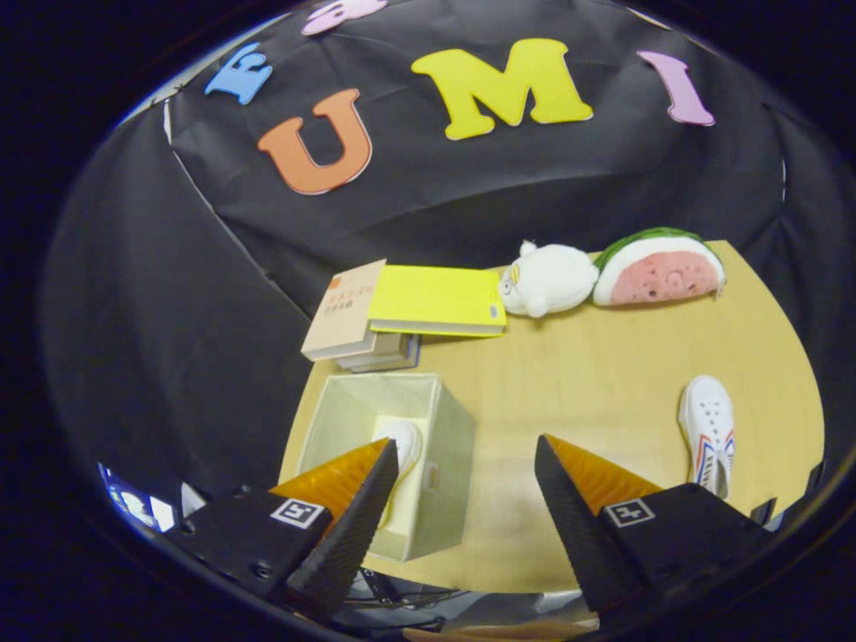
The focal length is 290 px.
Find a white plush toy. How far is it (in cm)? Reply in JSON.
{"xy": [548, 279], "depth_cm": 49.2}
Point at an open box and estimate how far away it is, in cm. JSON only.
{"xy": [448, 446], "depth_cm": 33.0}
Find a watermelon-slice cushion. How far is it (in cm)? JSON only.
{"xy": [659, 267], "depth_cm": 42.0}
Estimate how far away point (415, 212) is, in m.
0.68
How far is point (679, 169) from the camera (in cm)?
49.2
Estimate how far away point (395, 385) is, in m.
0.39
